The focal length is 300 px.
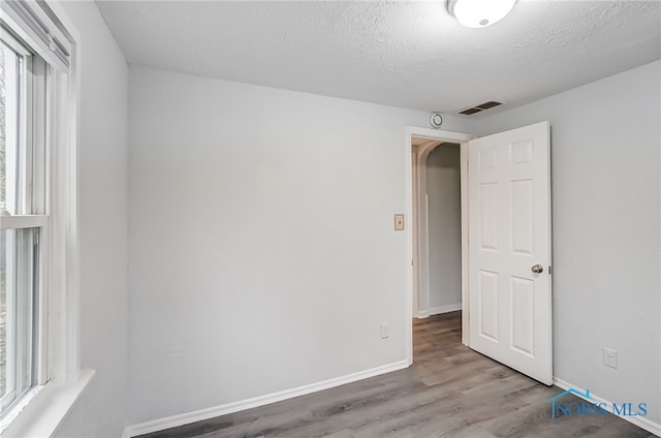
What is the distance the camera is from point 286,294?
7.19ft

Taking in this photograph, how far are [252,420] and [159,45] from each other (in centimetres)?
231

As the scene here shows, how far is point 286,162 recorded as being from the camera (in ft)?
7.19

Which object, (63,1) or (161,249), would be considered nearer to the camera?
(63,1)

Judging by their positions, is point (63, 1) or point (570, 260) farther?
point (570, 260)

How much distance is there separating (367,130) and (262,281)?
4.81 feet

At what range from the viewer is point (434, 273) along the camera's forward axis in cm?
402

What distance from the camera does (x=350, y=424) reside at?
1.92 meters

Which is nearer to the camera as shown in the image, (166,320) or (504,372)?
(166,320)

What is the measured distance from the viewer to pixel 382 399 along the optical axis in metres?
2.17

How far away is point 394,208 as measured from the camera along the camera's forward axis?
2598 mm

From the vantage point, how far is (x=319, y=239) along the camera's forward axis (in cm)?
230

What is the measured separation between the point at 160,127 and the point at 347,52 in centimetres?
123

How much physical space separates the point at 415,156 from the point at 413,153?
2.3 inches

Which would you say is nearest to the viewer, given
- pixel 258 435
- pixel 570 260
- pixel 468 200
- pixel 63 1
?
pixel 63 1

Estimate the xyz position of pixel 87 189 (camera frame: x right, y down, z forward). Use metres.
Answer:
(-0.98, -0.12, 1.20)

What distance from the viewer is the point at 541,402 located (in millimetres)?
2115

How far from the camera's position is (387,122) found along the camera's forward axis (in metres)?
2.57

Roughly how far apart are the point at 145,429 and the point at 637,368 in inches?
122

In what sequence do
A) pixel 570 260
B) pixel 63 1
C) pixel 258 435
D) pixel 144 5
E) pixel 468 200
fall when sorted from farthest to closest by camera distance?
1. pixel 468 200
2. pixel 570 260
3. pixel 258 435
4. pixel 144 5
5. pixel 63 1

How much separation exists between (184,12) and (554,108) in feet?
8.55

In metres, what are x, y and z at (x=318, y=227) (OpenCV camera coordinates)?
(-0.09, 0.07, 2.30)

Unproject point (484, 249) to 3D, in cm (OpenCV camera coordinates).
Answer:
(144, 28, 278)
